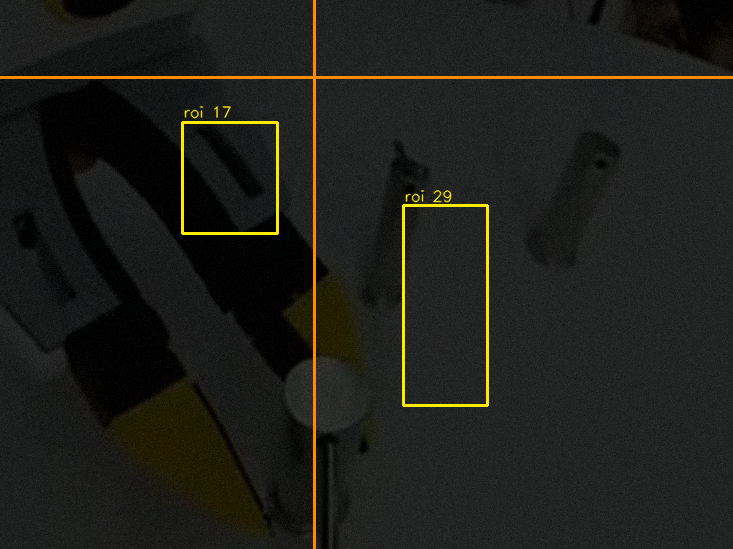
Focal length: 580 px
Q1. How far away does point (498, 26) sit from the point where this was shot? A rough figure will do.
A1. About 493 mm.

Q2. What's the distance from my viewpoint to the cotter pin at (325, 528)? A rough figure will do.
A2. Somewhere near 120 mm.

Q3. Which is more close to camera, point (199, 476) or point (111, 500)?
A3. point (199, 476)

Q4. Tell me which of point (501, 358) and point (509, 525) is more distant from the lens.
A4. Farther: point (501, 358)

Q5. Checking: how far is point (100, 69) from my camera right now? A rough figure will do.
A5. Maybe 132 mm.

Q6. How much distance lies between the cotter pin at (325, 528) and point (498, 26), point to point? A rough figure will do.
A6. Roughly 488 mm.

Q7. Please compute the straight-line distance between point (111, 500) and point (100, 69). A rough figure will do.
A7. Roughly 127 mm.

